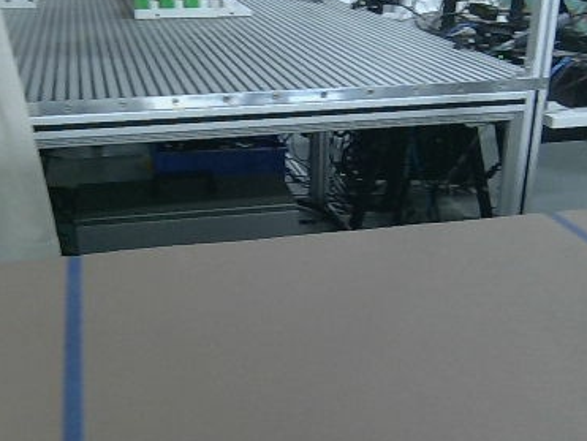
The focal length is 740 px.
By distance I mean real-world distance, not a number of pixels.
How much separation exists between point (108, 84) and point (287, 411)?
0.867 meters

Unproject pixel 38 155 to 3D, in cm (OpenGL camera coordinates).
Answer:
(-36.5, 9.3, -104.3)

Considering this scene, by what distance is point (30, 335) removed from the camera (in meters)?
0.445

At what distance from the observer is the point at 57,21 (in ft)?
5.592

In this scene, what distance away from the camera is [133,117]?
3.547ft

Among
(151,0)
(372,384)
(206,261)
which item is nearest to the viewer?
(372,384)

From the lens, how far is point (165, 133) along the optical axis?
110.4 cm

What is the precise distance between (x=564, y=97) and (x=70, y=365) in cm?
117.5

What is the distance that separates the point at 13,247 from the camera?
1.034 m

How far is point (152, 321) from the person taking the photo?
1.524 feet

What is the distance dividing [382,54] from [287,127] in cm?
36.5

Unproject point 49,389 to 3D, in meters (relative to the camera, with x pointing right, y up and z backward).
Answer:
(-0.132, -0.092, -0.398)

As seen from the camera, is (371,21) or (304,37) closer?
(304,37)

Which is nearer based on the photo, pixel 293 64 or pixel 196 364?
pixel 196 364

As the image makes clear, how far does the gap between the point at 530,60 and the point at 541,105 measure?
82 mm

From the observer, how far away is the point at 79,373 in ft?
1.351

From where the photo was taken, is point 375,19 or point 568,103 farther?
point 375,19

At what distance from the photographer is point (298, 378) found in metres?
0.413

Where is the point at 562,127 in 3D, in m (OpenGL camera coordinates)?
(0.479, 0.167, -1.321)

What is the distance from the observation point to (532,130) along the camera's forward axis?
1.293 meters

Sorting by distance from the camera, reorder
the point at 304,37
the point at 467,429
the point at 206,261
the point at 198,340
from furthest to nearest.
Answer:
the point at 304,37, the point at 206,261, the point at 198,340, the point at 467,429

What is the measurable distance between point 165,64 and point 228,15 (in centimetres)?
58.7

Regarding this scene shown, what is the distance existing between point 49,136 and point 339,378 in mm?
772
